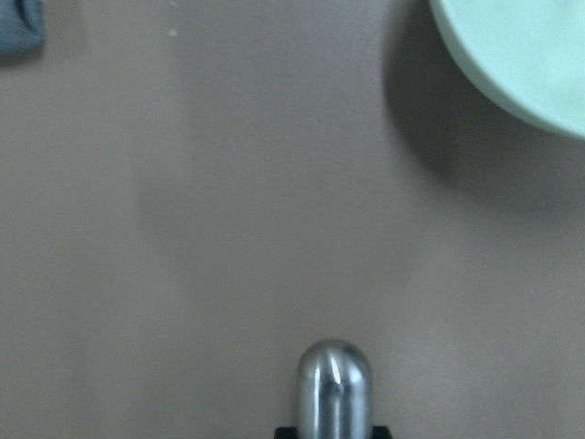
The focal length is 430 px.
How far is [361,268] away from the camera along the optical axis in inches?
7.71

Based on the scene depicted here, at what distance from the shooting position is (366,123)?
190 millimetres

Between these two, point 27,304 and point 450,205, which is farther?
point 27,304

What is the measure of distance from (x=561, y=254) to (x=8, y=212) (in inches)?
10.11

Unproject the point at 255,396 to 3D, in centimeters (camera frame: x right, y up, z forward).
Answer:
(-1.8, -8.4, 20.5)

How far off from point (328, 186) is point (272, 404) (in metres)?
0.11

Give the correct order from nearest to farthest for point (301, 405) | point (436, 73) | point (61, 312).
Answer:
point (301, 405) < point (436, 73) < point (61, 312)

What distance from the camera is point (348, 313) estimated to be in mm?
198

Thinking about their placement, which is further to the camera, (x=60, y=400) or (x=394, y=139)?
(x=60, y=400)

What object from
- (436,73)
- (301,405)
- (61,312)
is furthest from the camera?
(61,312)

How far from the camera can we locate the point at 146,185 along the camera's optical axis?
201 mm

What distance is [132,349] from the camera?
0.21 meters

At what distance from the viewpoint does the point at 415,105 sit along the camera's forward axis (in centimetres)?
18.8

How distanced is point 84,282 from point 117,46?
0.367 ft

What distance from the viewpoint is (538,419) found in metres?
0.19

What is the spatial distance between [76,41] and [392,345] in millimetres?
202

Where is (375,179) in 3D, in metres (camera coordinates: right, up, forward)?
(0.037, 0.018, 0.192)

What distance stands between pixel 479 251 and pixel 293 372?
0.333ft

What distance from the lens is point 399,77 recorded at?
18.7cm

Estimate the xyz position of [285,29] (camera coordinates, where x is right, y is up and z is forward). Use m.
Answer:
(-0.003, 0.084, 0.190)

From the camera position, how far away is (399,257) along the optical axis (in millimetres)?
194

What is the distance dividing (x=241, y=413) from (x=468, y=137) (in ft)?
0.54
